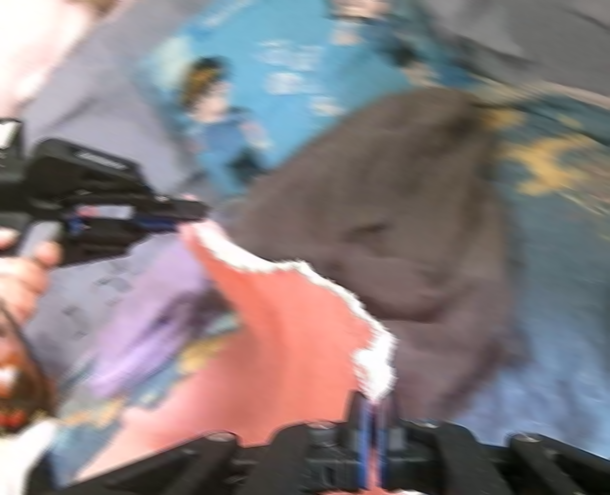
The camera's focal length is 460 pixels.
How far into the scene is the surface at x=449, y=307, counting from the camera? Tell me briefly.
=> I'd say 10.2 inches.
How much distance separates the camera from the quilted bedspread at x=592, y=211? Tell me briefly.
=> About 10.4 inches.
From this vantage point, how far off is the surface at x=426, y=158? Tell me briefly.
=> Roughly 15.0 inches.
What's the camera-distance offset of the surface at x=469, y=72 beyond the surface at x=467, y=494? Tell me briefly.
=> Around 19.5 inches, I think.
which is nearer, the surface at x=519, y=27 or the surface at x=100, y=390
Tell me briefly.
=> the surface at x=519, y=27
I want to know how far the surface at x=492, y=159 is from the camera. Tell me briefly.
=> Somewhere near 14.5 inches.
